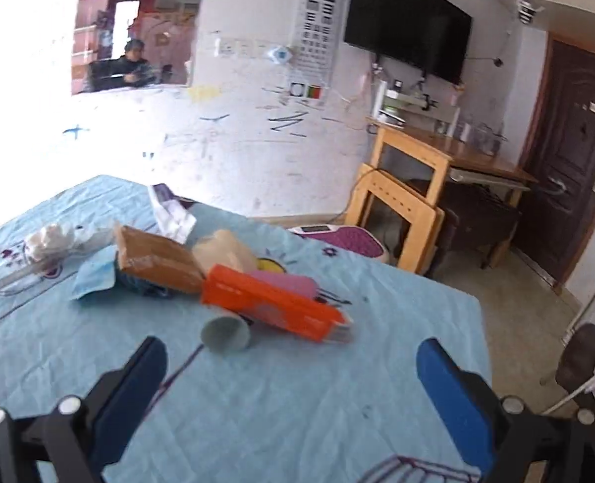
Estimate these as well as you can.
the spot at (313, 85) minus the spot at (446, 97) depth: -12.4in
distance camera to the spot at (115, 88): 42.5in
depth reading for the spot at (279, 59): 50.5in
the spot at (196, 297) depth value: 9.6in
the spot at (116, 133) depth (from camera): 47.0in
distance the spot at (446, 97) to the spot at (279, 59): 47.8in
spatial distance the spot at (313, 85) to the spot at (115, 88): 38.6in
